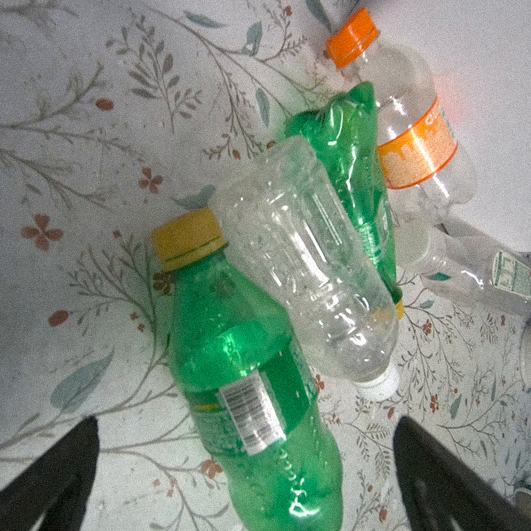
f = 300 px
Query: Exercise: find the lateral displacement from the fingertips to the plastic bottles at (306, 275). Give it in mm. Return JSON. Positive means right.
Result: {"right_mm": 32}
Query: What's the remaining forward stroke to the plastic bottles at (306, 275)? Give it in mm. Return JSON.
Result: {"value_mm": 65}
